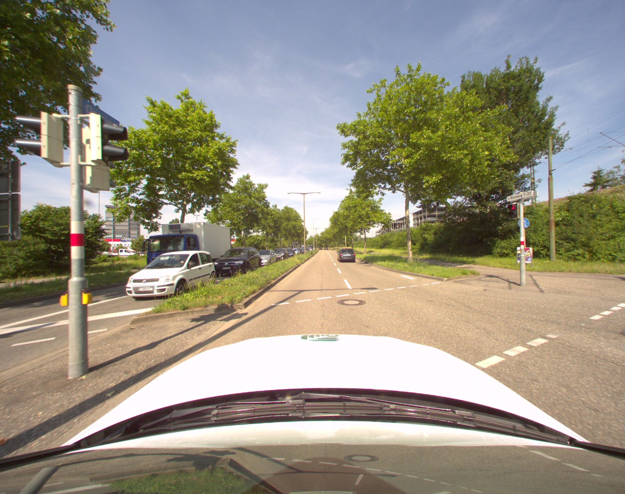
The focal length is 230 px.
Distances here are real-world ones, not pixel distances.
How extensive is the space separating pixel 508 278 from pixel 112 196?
87.7ft

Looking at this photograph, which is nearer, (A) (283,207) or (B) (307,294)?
(B) (307,294)

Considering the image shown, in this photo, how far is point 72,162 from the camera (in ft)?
9.50

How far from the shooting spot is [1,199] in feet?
28.2

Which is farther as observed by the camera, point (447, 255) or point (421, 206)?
point (421, 206)

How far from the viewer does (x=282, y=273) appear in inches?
463

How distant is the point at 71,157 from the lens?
2.88 metres

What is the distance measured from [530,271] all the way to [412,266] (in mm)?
5584

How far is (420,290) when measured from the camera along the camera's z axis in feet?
25.8

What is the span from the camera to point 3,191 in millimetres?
8837

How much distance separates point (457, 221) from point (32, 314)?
98.0ft

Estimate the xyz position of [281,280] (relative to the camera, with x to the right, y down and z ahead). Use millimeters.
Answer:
(-1583, 1538, 10322)

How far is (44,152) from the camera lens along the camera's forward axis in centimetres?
274

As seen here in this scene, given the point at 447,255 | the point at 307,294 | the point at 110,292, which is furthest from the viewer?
the point at 447,255

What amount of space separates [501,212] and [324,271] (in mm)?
19186

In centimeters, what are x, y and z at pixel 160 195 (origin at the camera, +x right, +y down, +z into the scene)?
(-1396, -439, 2093)

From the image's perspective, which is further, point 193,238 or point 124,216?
point 124,216

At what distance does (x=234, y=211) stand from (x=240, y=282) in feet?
95.8

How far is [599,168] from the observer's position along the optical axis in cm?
4225

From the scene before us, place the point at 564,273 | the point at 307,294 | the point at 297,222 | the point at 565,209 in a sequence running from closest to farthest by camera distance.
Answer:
the point at 307,294
the point at 564,273
the point at 565,209
the point at 297,222

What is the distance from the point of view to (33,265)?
15009 millimetres

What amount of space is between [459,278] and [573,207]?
1371cm

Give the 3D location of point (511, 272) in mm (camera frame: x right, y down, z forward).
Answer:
(9781, 1316, 11782)
